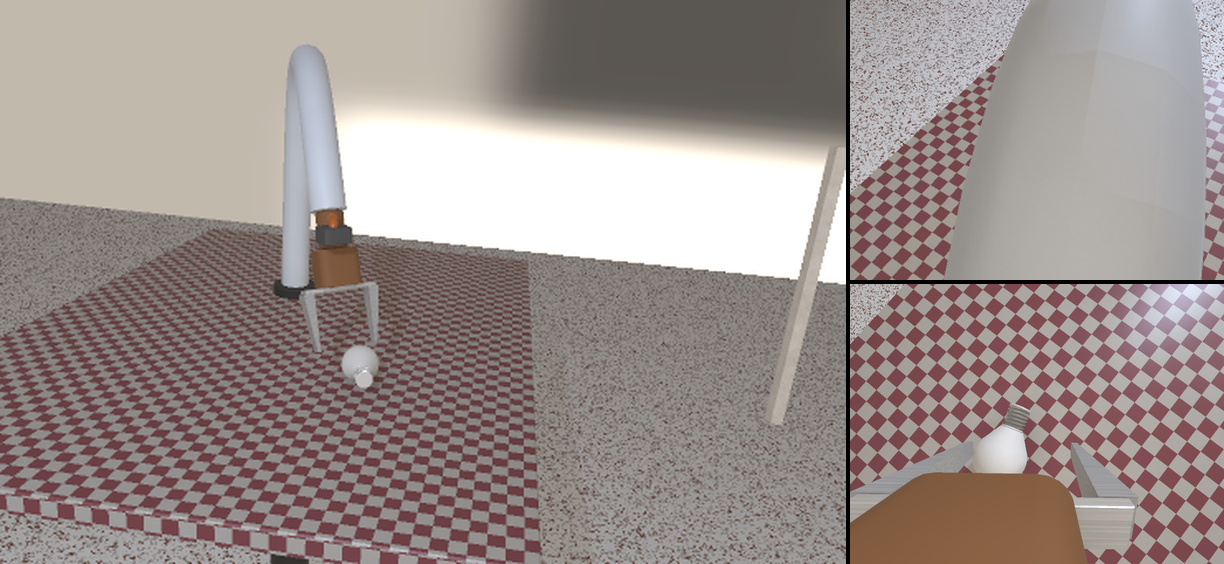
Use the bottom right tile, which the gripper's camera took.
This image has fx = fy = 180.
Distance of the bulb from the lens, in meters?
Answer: 0.172 m.
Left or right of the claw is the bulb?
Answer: Left, I think.
